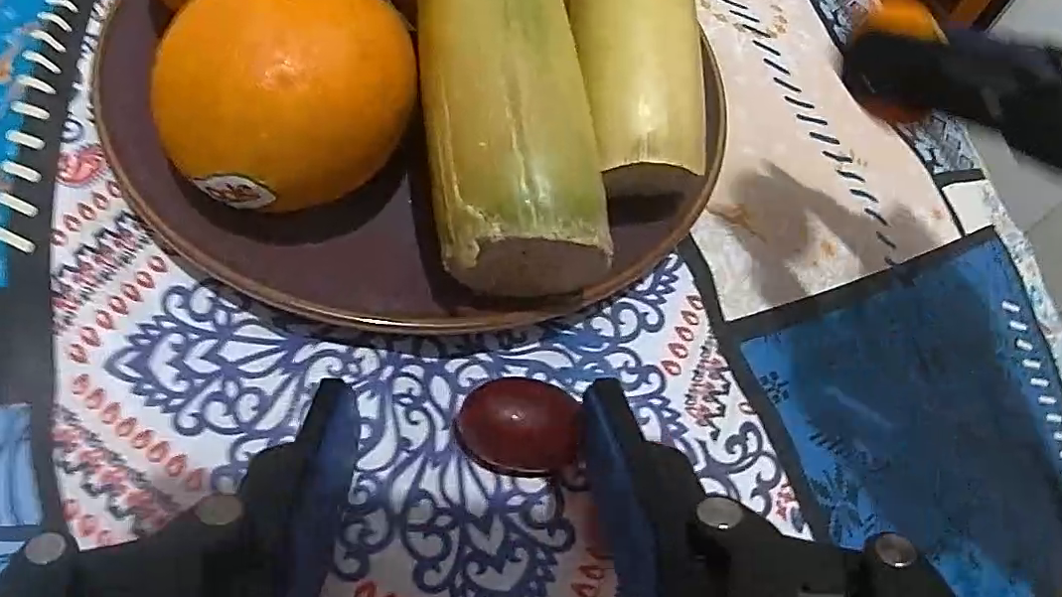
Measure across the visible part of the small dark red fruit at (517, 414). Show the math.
Actual span ≈ 2.0 cm
Edge pixels: (517, 377), (517, 475)
Span in the image = 475 − 377 = 98 px
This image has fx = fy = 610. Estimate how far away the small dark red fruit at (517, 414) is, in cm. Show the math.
Distance = focal length × actual span ÷ span in the image = 610 × 2.0 ÷ 98 = 12.4 cm
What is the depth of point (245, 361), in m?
0.124
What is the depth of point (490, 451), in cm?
11.8
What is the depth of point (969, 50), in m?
0.094
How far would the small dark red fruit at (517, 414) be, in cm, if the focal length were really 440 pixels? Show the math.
Distance = focal length × actual span ÷ span in the image = 440 × 2.0 ÷ 98 = 9.0 cm
